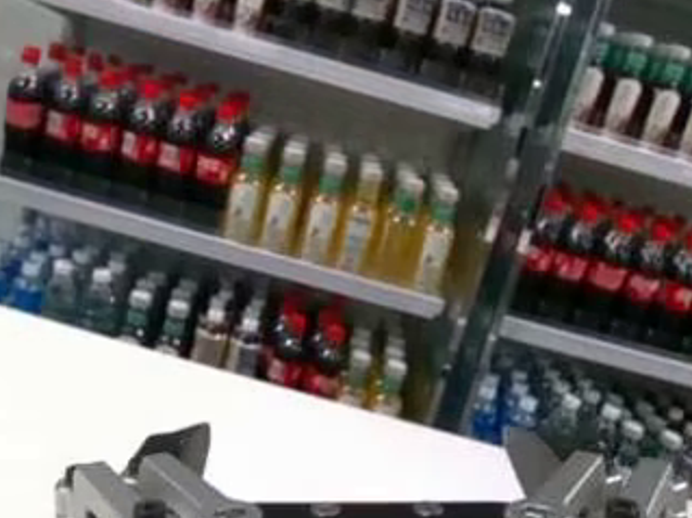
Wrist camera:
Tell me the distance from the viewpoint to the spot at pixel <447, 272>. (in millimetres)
1348 mm from the camera.

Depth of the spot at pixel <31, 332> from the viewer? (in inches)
Estimated at 22 in.

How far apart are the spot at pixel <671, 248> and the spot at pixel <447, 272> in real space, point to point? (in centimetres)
approx 43 cm

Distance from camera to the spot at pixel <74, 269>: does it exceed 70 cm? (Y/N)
Y

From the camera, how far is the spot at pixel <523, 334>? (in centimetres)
134 cm.

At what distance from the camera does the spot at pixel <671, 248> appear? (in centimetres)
Looks like 138 cm.

